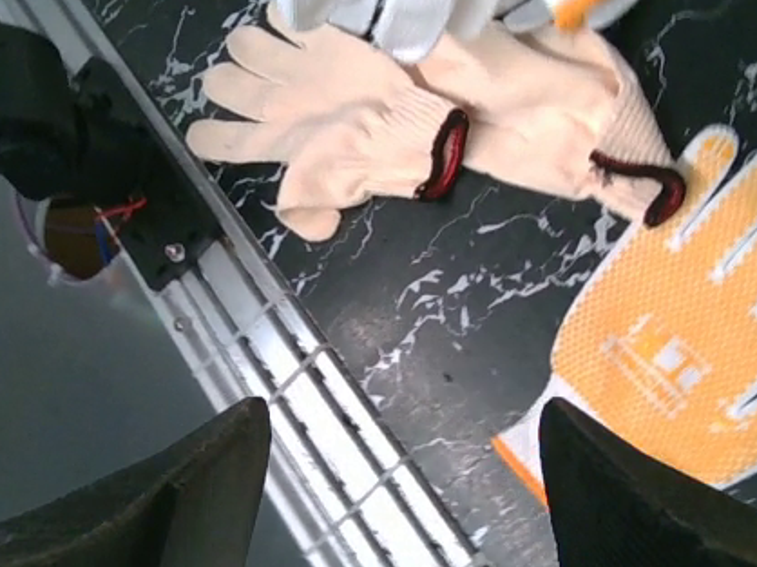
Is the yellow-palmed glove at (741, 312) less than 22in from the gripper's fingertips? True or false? true
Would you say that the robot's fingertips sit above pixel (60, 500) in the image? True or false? true
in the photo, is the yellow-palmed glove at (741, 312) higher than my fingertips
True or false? true
